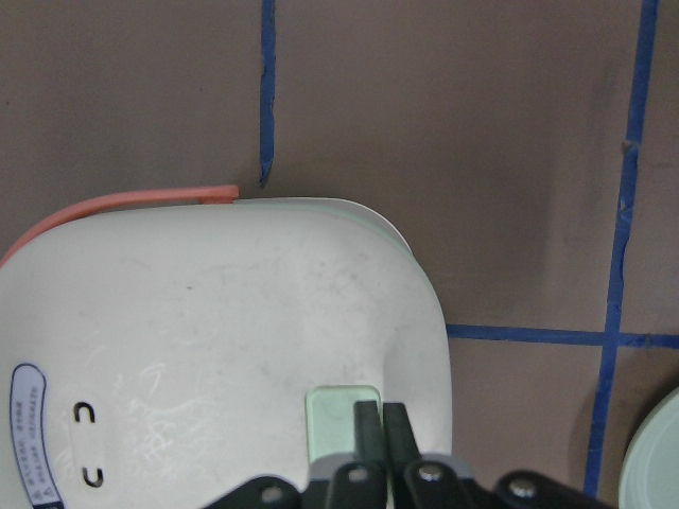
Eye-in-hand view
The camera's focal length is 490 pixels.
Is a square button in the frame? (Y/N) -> Y
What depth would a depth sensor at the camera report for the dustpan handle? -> The camera can't see the dustpan handle from here.
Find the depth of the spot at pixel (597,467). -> roughly 35.8 centimeters
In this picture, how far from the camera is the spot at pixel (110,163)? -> roughly 35.1 centimeters
